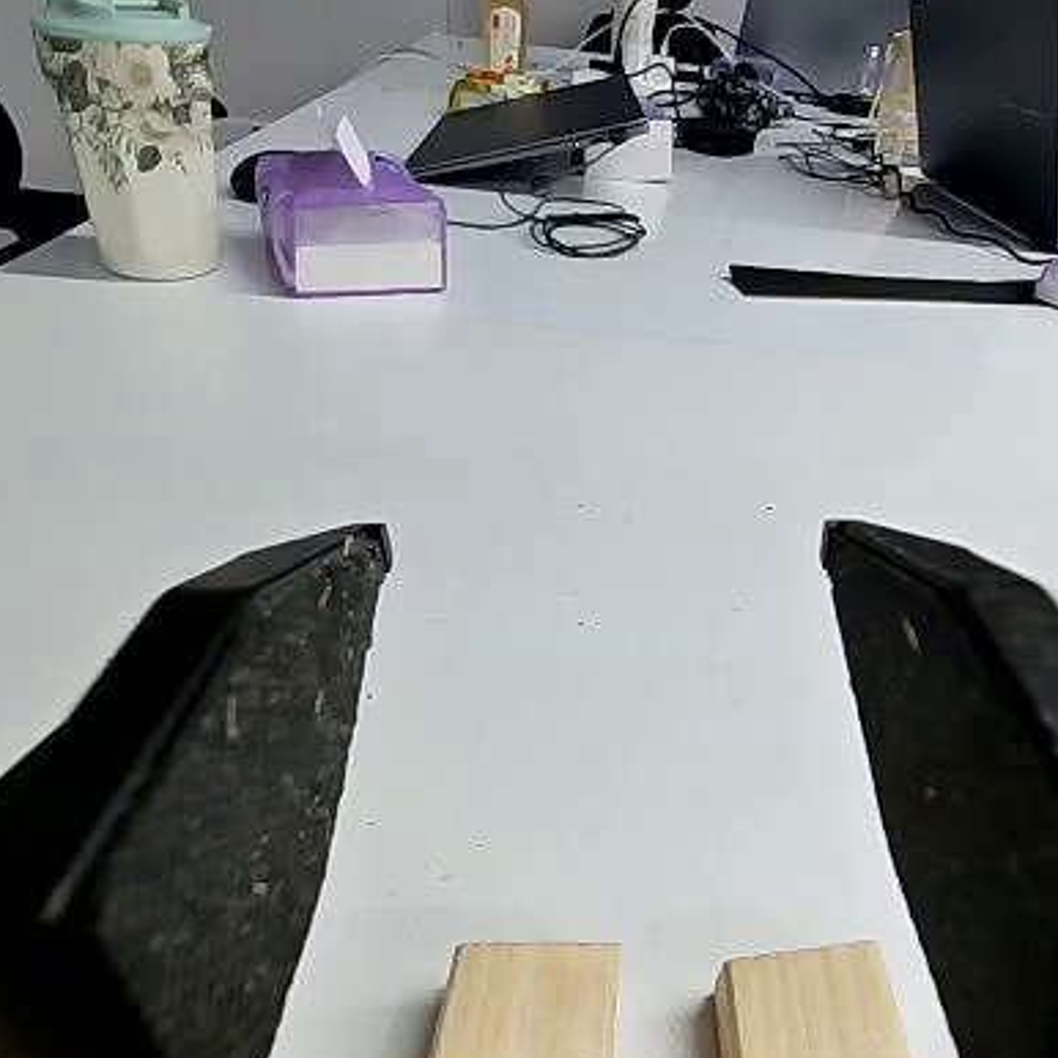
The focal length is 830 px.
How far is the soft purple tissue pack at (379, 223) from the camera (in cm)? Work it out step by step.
Real size ≈ 10.8 cm
Opposite edges: (264, 223), (445, 223)
Size in pixels = 445 − 264 = 181 px
Depth = focal length × real size ÷ size in pixels = 830 × 10.8 ÷ 181 = 49.5 cm
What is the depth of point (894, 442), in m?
0.436
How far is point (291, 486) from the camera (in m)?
0.342
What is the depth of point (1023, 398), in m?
0.506
